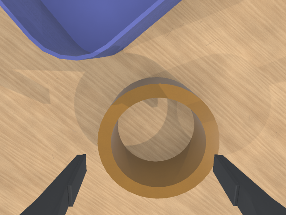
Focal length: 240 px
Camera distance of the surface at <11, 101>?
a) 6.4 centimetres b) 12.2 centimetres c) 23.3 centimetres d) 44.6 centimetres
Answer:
c
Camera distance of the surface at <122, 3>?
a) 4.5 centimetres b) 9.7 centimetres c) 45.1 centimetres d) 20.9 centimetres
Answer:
d
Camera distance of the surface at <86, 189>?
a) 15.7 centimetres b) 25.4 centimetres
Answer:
b
